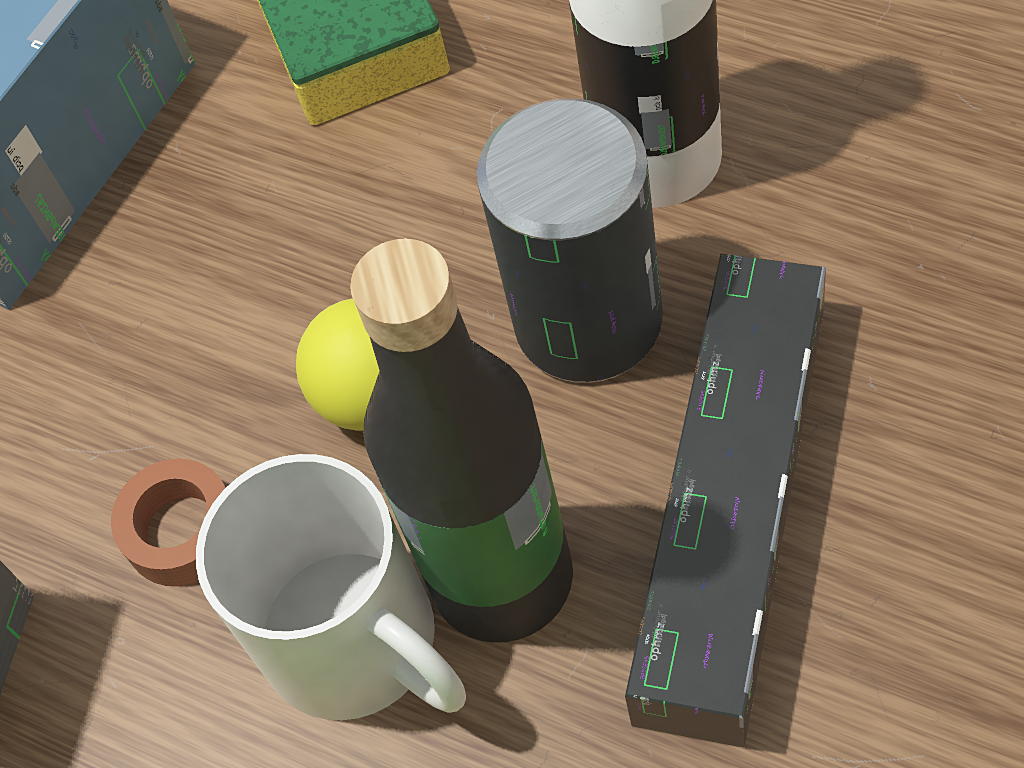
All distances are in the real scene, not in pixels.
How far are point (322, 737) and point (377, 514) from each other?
99 mm

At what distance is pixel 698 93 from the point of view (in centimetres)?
74.9

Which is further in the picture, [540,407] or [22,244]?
[22,244]

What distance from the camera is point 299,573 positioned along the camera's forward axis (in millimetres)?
741

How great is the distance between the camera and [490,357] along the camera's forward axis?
0.594m

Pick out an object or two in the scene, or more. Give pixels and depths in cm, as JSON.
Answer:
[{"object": "bottle", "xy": [458, 452], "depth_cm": 58.5}]

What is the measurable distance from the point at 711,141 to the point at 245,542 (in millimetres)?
275

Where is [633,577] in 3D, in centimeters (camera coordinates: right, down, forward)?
(5.0, 7.9, 72.5)

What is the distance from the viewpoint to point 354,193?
835 millimetres

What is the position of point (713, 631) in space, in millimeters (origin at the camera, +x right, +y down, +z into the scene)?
(76, 94, 670)

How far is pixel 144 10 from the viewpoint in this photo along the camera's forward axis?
830 mm

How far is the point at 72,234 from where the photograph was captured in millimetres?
845

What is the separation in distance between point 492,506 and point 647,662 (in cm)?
10.2

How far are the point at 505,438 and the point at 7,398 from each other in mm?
311

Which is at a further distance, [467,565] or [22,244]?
[22,244]

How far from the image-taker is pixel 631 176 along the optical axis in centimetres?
67.2

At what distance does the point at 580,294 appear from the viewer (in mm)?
703
